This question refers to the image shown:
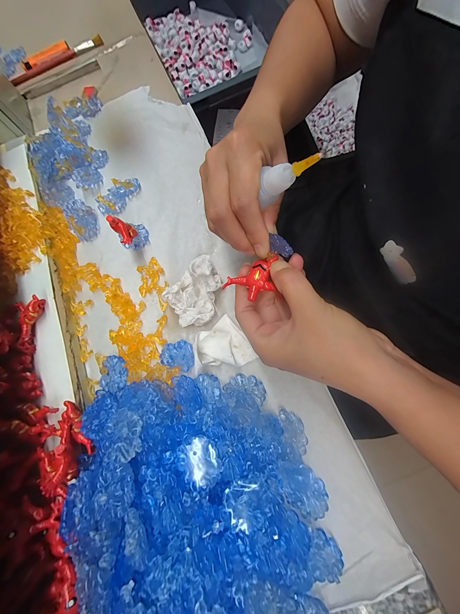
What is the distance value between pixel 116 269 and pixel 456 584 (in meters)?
1.299

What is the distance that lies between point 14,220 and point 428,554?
1.413m

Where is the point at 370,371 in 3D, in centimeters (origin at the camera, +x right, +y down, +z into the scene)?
(7.8, 3.6, 13.1)

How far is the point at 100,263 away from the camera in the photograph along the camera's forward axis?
10.89 inches

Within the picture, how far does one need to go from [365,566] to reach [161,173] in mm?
425

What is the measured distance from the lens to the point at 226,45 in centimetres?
68.5

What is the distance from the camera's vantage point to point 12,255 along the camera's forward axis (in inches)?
10.09

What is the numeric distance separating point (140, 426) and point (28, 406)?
114 millimetres

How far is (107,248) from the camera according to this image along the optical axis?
0.924 feet

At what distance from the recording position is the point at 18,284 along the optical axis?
0.261m

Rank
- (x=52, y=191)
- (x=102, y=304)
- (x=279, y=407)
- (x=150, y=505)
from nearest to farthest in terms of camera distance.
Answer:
1. (x=150, y=505)
2. (x=279, y=407)
3. (x=102, y=304)
4. (x=52, y=191)

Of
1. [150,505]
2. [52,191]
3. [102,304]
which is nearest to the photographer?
[150,505]

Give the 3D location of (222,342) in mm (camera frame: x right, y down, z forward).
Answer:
(-7, 34, 227)

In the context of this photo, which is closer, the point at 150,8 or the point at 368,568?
the point at 368,568

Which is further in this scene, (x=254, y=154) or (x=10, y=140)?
(x=10, y=140)

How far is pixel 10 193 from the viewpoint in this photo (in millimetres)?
281

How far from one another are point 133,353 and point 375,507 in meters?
0.241

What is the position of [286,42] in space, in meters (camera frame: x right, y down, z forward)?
(0.057, -0.268, 0.239)

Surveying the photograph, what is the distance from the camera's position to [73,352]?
23.9 centimetres

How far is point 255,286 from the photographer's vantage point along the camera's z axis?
0.586ft

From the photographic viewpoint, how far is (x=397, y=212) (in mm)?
212

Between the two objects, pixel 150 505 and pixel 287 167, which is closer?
pixel 287 167

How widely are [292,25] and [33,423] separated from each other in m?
0.466
